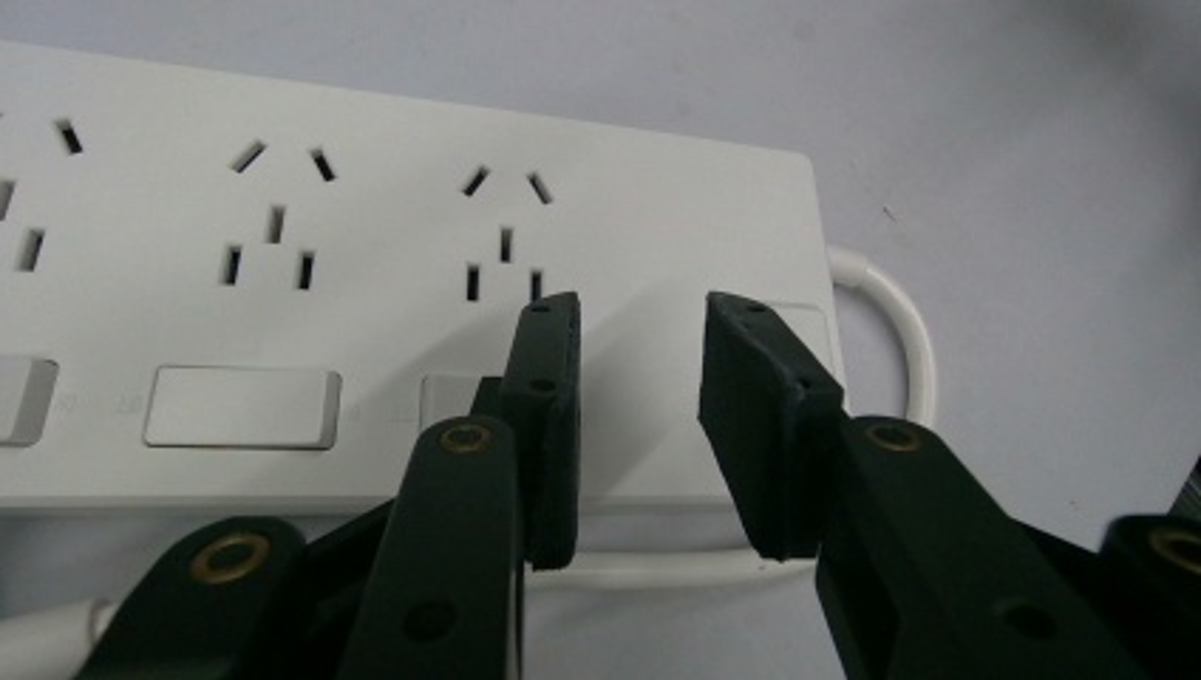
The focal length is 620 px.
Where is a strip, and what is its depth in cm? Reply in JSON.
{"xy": [352, 267], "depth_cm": 11.7}
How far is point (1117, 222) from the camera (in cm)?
21.1
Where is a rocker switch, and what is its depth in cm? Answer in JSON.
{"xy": [242, 409], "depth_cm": 10.4}
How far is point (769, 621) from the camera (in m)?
0.138
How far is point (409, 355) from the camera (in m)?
0.114
